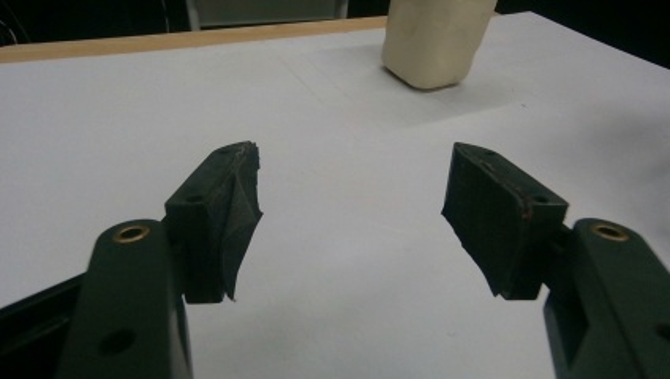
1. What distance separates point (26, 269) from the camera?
177 mm from the camera.
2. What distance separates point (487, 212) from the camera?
89 mm from the camera.
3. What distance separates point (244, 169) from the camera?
93 mm from the camera.
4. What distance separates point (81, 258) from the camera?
185 mm from the camera.
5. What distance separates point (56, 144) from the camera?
248 mm from the camera.
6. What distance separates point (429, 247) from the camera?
215 mm from the camera.
